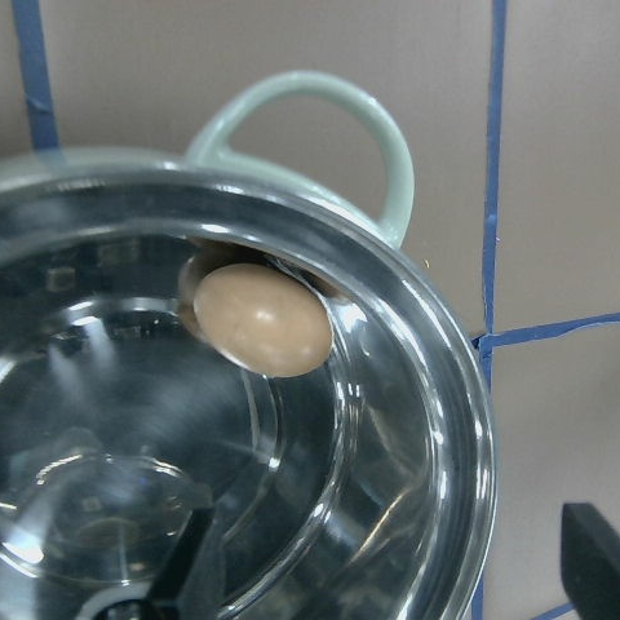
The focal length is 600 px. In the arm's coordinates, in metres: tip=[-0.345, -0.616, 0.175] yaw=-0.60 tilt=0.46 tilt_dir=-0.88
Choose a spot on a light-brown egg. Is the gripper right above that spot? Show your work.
Light-brown egg: at (256, 315)
Spot straight below the gripper: (238, 369)
Error right in the image ≈ -0.001 m
Error up in the image ≈ 0.035 m
Image right, in the arm's axes = (cos(yaw), sin(yaw)) = (cos(-0.60), sin(-0.60)) = (0.825, -0.565)
Image up, in the arm's axes = (-sin(yaw), cos(yaw)) = (0.565, 0.825)
Move = error right * image right + error up * image up = -0.001 * (0.825, -0.565) + 0.035 * (0.565, 0.825) = (0.019, 0.029) m
New position = tip + move = (-0.345, -0.616) + (0.019, 0.029) = (-0.326, -0.587) m
Length of the move = sqrt(0.019^2 + 0.029^2) = 0.035 m
Lined up (within 0.02 m)? 0.035 >= 0.02, so no
